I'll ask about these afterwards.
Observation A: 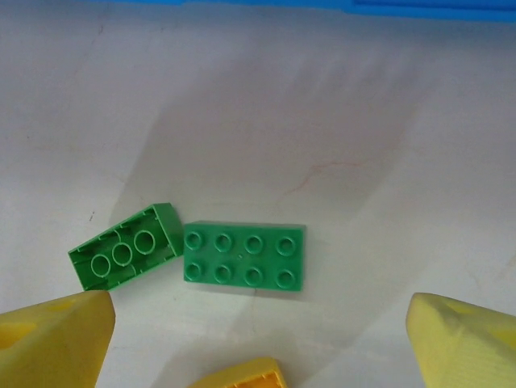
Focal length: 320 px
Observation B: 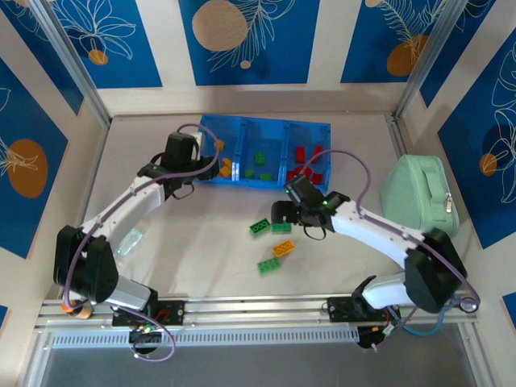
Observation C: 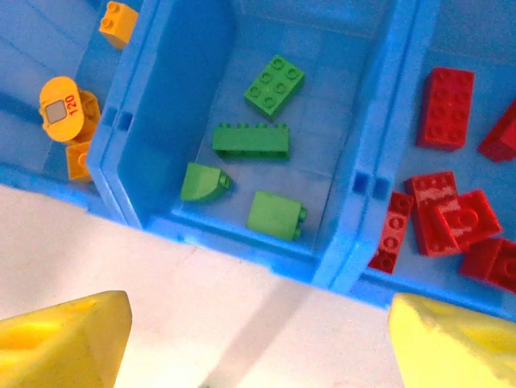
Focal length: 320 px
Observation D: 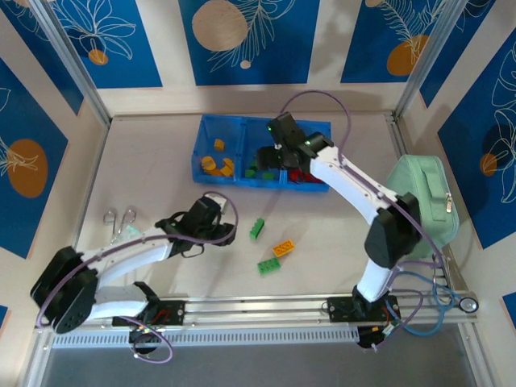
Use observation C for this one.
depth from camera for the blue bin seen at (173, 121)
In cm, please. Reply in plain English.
I'd estimate 23.9 cm.
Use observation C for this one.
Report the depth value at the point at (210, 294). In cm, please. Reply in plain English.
I'd say 28.1 cm.
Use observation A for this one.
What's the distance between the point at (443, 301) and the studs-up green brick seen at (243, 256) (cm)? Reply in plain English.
The distance is about 9.5 cm.
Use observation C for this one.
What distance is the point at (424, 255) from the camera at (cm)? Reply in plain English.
25.1 cm, roughly.
